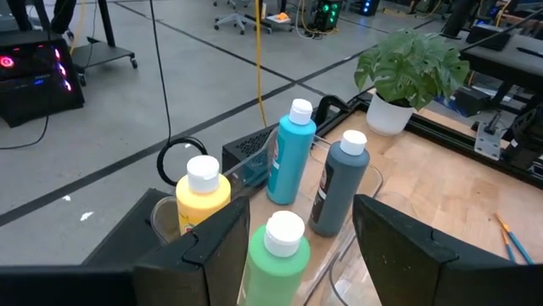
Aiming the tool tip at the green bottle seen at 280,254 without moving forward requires 5 mm to the left and 80 mm down.
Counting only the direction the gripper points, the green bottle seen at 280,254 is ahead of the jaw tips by 66 mm.
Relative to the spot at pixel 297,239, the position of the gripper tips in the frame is higher.
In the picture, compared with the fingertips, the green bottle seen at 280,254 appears lower.
